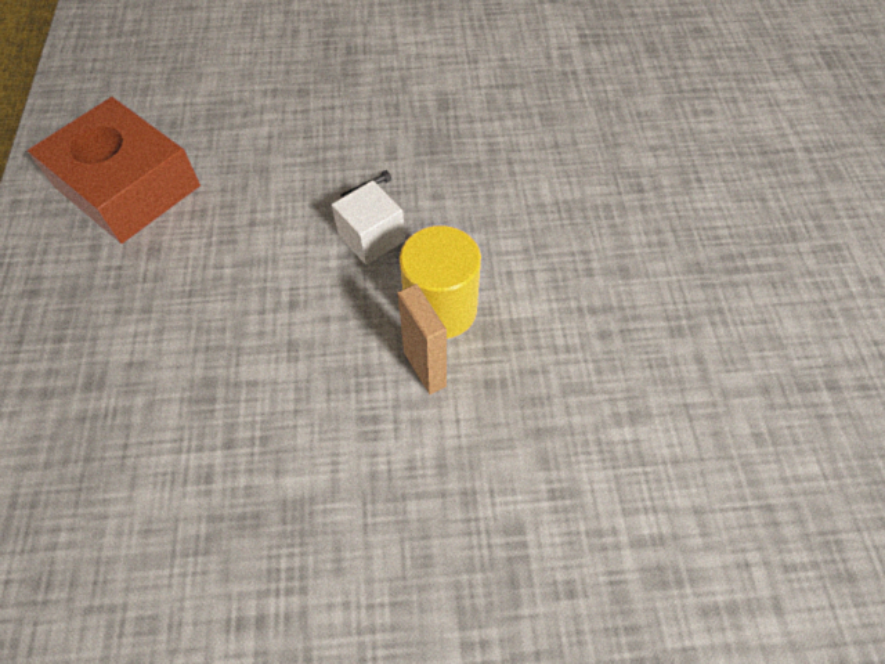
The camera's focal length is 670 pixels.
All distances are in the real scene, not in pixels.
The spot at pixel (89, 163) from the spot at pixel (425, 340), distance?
8 inches
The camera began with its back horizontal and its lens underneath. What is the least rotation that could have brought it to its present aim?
30 deg
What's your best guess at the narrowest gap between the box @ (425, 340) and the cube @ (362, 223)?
2 inches
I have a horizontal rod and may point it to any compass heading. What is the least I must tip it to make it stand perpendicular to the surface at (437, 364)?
0 deg
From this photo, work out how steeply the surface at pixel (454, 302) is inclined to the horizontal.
90 deg
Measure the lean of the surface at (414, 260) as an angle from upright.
90 deg
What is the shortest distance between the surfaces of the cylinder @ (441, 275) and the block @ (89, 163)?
5 inches
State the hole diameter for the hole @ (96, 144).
1 inch
